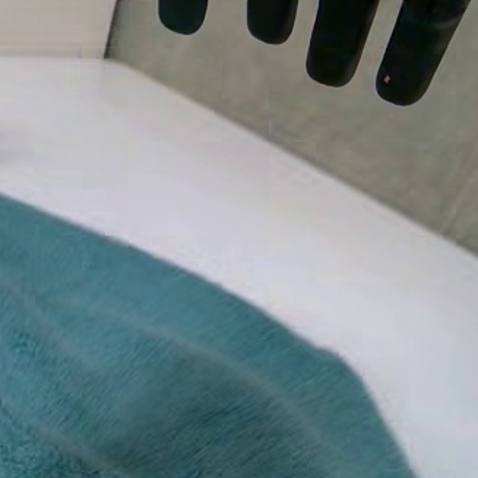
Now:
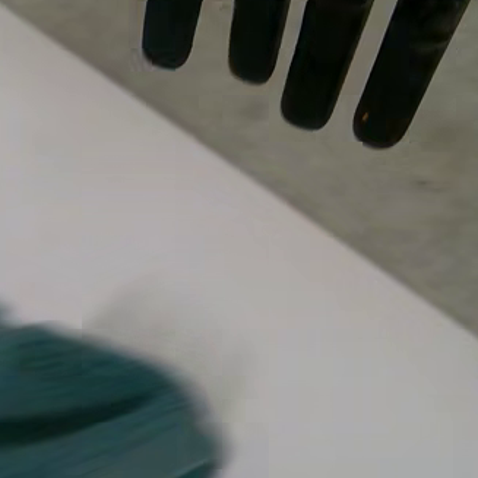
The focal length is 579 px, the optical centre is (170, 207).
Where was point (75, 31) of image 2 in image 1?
[454, 198]
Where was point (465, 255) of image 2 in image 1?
out of view
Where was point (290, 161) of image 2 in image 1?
out of view
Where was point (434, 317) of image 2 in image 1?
out of view
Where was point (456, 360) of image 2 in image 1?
out of view
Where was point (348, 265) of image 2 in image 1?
out of view
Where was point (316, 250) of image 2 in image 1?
out of view
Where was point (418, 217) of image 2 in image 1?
out of view
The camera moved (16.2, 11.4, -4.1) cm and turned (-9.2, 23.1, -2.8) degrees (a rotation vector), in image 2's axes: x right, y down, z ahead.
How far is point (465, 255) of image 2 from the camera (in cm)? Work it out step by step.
Match in image 1: out of view, so can't triangulate
Depth by eye ≈ 62.4 cm
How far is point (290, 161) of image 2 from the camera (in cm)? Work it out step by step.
Match in image 1: out of view, so can't triangulate
Depth by eye ≈ 66.6 cm
